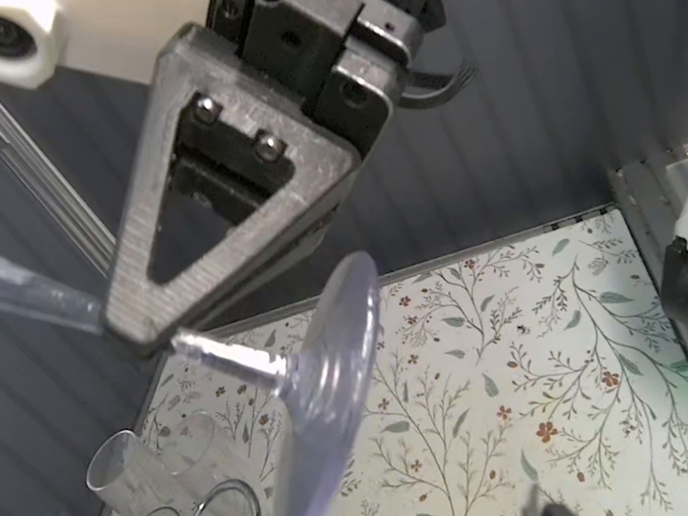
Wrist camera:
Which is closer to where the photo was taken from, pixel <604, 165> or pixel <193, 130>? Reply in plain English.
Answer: Of the two, pixel <604, 165> and pixel <193, 130>, the one nearest the camera is pixel <193, 130>.
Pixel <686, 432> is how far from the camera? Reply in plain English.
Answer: Pixel <686, 432> has a depth from the camera of 0.548m.
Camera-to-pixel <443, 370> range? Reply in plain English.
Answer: The distance between the lens and pixel <443, 370> is 0.709m.
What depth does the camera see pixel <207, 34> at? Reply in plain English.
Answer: In this image, the depth of pixel <207, 34> is roughly 0.182m.
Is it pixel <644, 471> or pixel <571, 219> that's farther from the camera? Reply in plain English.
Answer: Of pixel <644, 471> and pixel <571, 219>, the camera is farther from pixel <571, 219>.
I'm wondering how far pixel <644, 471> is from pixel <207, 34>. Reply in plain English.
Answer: The real-world distance between pixel <207, 34> and pixel <644, 471> is approximately 0.519m.
